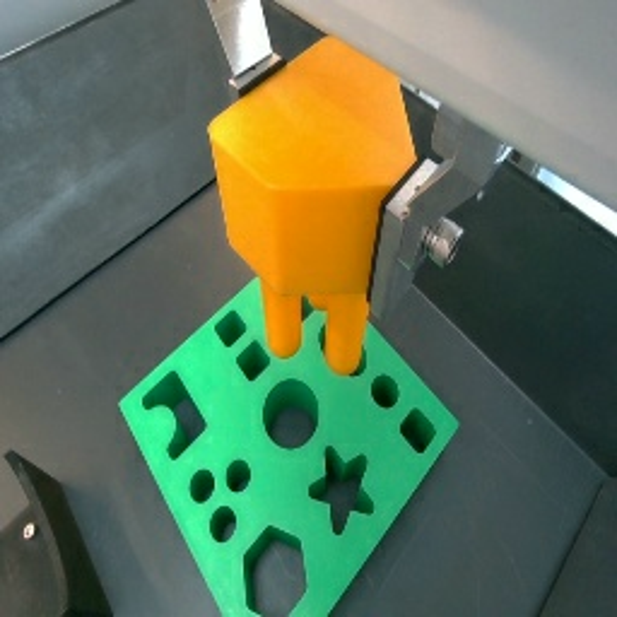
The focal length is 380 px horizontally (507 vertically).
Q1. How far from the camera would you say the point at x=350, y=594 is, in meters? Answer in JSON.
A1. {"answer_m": 0.329}

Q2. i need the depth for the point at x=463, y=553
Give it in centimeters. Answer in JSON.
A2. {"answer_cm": 34.1}

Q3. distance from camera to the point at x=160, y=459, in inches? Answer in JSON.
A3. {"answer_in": 13.1}

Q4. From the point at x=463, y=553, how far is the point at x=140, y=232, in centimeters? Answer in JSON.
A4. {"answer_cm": 47.4}

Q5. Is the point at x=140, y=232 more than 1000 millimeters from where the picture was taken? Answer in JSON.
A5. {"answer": false}

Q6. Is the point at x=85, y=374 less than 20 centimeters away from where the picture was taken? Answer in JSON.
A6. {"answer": false}

